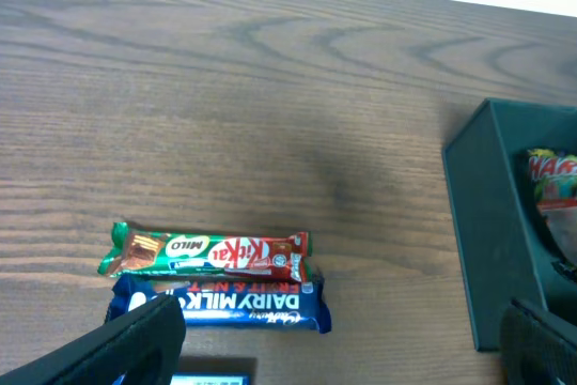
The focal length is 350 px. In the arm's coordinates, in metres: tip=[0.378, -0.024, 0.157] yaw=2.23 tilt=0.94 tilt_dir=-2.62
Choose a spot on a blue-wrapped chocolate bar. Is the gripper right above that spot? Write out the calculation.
Blue-wrapped chocolate bar: at (266, 305)
Spot straight below the gripper: (291, 348)
Error right in the image ~ -0.020 m
Error up in the image ~ 0.025 m
Image right, in the arm's axes = (cos(yaw), sin(yaw)) = (cos(2.23), sin(2.23)) = (-0.612, 0.790)
Image up, in the arm's axes = (-sin(yaw), cos(yaw)) = (-0.790, -0.612)
Move = error right * image right + error up * image up = -0.020 * (-0.612, 0.790) + 0.025 * (-0.790, -0.612) = (-0.008, -0.031) m
Goal = tip + move = (0.378, -0.024) + (-0.008, -0.031) = (0.370, -0.055) m
Length of the move = sqrt((-0.008)**2 + (-0.031)**2) = 0.032 m
Lined up (within 0.02 m)? 0.032 >= 0.02, so no
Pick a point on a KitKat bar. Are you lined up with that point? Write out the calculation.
KitKat bar: at (150, 252)
Spot straight below the gripper: (291, 348)
Error right in the image ~ -0.100 m
Error up in the image ~ 0.054 m
Image right, in the arm's axes = (cos(yaw), sin(yaw)) = (cos(2.23), sin(2.23)) = (-0.612, 0.790)
Image up, in the arm's axes = (-sin(yaw), cos(yaw)) = (-0.790, -0.612)
Move = error right * image right + error up * image up = -0.100 * (-0.612, 0.790) + 0.054 * (-0.790, -0.612) = (0.019, -0.112) m
Goal = tip + move = (0.378, -0.024) + (0.019, -0.112) = (0.397, -0.136) m
Length of the move = sqrt(0.019**2 + (-0.112)**2) = 0.114 m
Lined up (within 0.02 m)? 0.114 >= 0.02, so no
